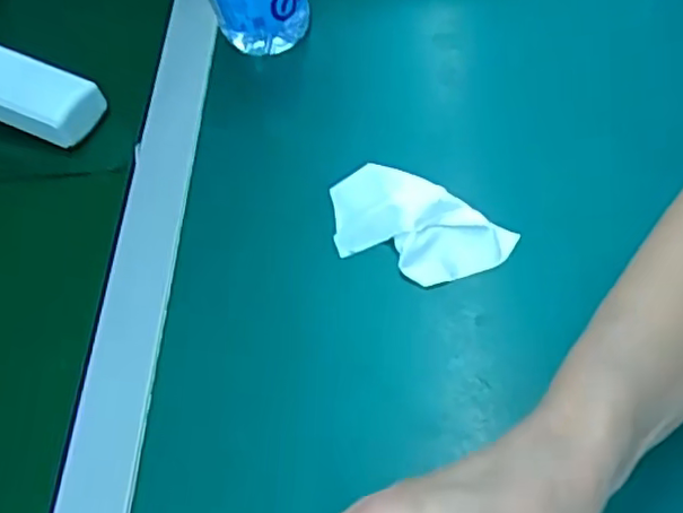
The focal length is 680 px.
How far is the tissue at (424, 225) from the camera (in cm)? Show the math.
Endpoints: (329, 193), (508, 258)
Physical span ≈ 11.0 cm
Span in pixels = √((508 − 329)² + (258 − 193)²) = 190 px
Distance from the camera = focal length × physical span ÷ span in pixels = 680 × 11.0 ÷ 190 = 39.4 cm
